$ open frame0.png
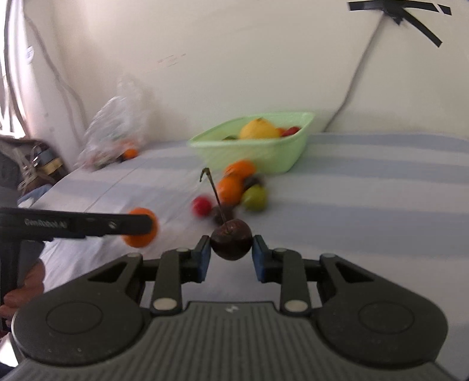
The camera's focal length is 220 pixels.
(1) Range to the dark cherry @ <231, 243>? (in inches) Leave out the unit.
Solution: 5.2
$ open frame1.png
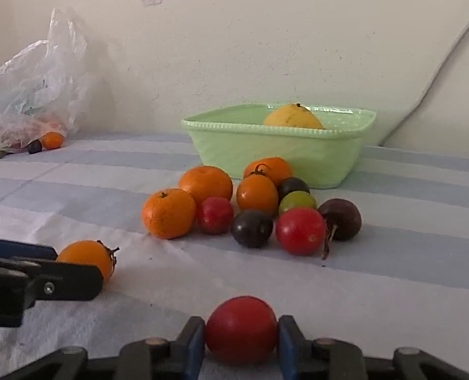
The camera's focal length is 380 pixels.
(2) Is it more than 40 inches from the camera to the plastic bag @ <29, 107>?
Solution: No
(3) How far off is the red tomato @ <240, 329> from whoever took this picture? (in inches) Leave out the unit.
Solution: 5.0
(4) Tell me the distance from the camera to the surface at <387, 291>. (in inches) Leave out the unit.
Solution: 7.1
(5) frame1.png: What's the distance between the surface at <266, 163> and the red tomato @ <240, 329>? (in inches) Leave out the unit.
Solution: 7.0
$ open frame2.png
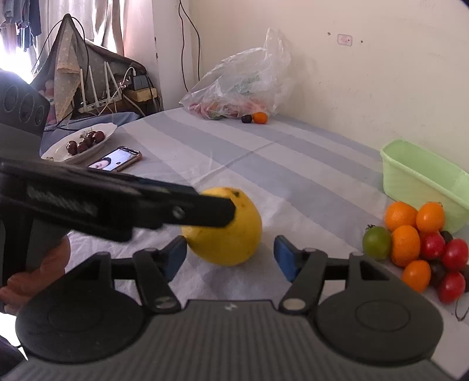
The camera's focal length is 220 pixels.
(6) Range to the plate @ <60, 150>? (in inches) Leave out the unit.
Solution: 15.4
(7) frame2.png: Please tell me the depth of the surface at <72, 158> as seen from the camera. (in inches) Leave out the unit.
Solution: 13.1
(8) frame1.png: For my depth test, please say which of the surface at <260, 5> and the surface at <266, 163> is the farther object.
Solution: surface at <260, 5>
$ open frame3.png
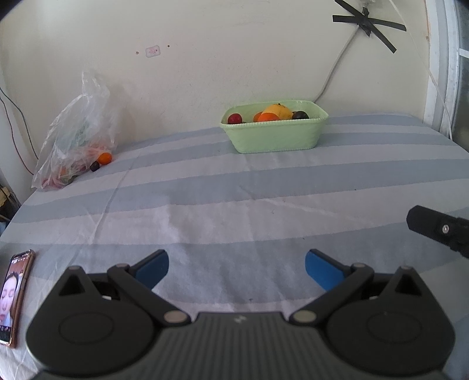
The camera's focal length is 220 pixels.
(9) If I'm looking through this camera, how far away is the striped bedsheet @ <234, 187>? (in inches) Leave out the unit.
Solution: 10.4
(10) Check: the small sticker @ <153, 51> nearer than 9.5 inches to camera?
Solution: No
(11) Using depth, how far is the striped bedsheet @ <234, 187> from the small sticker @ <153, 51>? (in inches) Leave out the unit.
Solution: 14.7
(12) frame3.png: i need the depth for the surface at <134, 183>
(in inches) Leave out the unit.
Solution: 12.2
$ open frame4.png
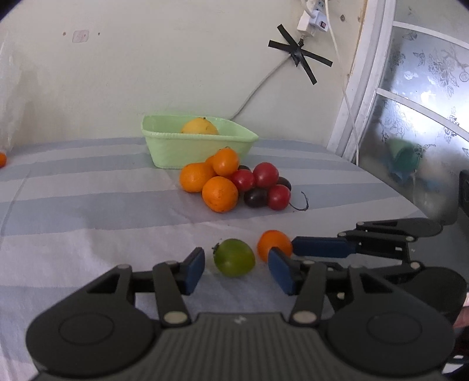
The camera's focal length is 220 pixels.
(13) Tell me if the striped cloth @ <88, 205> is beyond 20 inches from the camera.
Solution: No
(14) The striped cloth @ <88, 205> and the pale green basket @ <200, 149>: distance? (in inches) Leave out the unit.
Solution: 6.0
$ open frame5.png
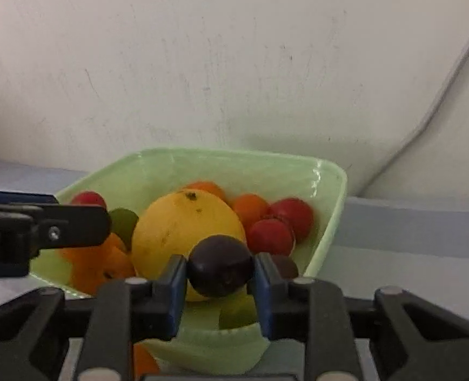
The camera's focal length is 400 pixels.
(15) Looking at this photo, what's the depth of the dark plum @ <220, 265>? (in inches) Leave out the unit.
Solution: 5.3
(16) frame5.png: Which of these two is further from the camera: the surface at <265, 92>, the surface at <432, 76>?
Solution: surface at <265, 92>
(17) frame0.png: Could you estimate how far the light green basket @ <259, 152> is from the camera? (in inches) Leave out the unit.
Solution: 10.5
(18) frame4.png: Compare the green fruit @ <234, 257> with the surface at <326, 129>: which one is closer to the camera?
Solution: green fruit @ <234, 257>
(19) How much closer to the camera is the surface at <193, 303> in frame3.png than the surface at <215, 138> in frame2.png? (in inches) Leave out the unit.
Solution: 9.0
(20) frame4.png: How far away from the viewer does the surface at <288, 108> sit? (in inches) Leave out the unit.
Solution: 21.1
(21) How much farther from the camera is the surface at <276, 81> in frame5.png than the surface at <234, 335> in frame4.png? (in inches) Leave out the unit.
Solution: 9.9
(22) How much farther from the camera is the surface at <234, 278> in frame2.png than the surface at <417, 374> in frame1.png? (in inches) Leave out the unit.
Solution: 3.5
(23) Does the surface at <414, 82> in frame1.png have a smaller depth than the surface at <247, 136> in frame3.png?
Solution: No
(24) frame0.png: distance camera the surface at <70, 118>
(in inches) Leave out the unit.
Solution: 26.3
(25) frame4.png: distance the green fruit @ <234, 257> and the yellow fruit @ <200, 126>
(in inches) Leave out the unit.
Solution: 8.9
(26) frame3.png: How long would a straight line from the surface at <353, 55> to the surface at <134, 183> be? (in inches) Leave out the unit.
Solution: 20.9
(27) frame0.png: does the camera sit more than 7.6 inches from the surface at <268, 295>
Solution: No
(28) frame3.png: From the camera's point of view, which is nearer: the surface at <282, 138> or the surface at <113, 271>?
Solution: surface at <113, 271>
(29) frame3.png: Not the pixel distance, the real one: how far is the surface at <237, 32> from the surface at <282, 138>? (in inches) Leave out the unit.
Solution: 10.7
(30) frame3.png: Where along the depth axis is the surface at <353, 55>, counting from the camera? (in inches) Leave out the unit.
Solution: 14.6
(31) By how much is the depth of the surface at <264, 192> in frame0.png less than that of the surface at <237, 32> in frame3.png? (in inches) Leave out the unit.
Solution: 5.0
